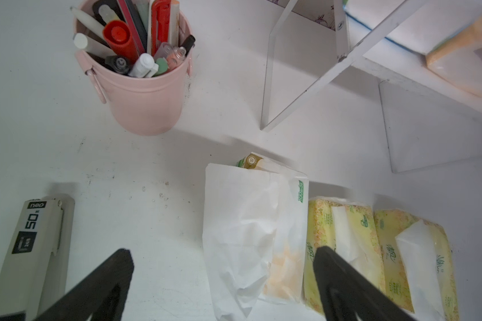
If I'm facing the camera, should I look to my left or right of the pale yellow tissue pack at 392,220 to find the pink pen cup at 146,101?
right

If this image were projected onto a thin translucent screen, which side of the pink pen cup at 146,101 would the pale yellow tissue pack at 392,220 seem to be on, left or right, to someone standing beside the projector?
right

